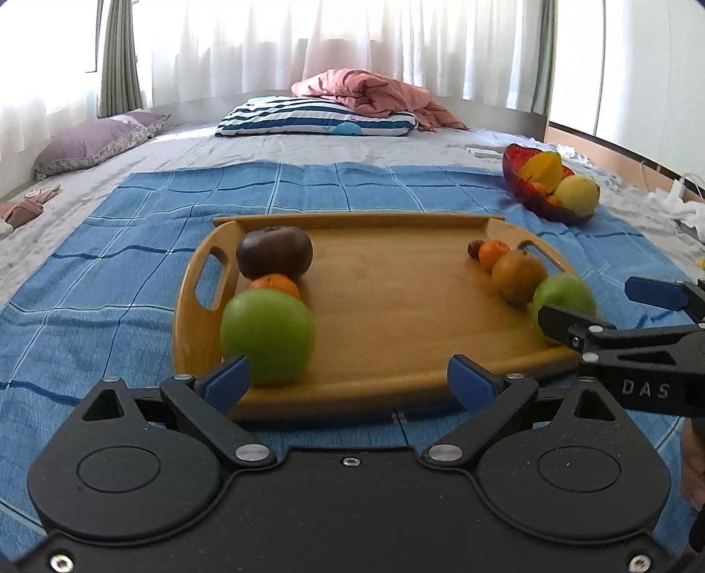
How far is the brown-orange fruit seen at (518, 275) from the purple pillow seen at (97, 141)? Answer: Around 131.7 centimetres.
How far is the striped pillow seen at (317, 117) from the red date seen at (475, 248)? Answer: Around 87.6 centimetres.
How far is the green apple seen at (267, 337) from the dark purple fruit seen at (274, 252)? Answer: Around 9.9 centimetres.
How far is the spot at pixel (142, 42) from the wooden tray seen at (388, 308)? Answer: Around 178.0 centimetres.
How far is the blue cloth seen at (110, 264) from the spot at pixel (563, 185)? Answer: Around 69.9 centimetres.
How far is the spot at pixel (329, 120) from the spot at pixel (472, 26)? Answer: Around 109.9 centimetres.
